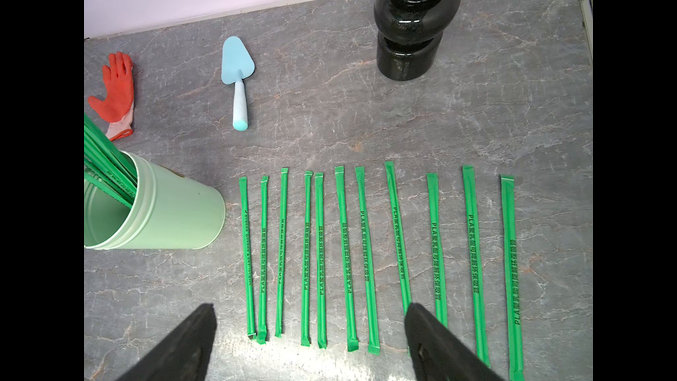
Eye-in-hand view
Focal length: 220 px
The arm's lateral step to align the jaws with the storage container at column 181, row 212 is 176 millimetres to the left.
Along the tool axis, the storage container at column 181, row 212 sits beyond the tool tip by 197 millimetres.
